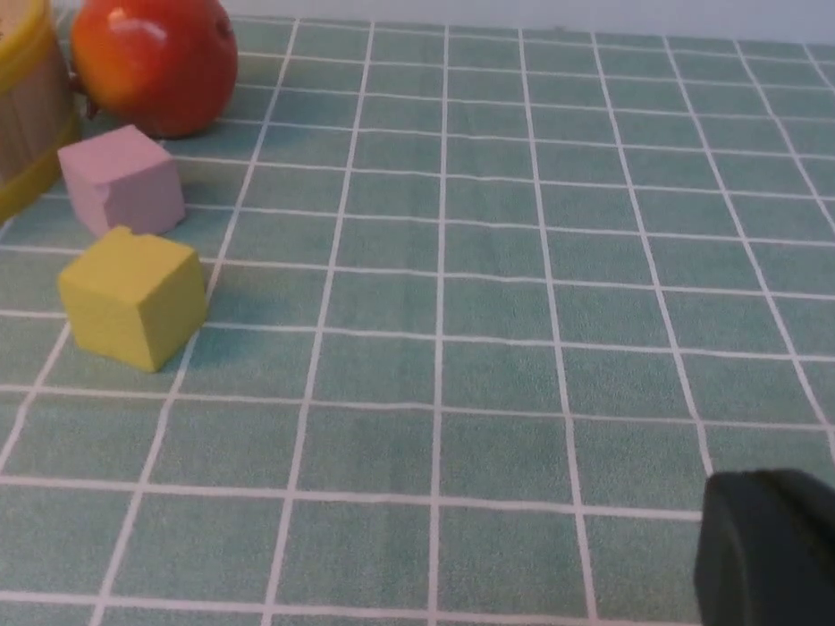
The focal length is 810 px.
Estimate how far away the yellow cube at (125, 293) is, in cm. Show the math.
Real span ≈ 5.4 cm
Opposite edges: (62, 272), (203, 321)
Span in the image = sqrt((203 - 62)^2 + (321 - 272)^2) = 149 px
Depth = focal length * real span / span in the image = 810 * 5.4 / 149 = 29.4 cm
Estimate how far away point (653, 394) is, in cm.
31.3
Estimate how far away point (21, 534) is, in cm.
25.6
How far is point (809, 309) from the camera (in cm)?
35.3
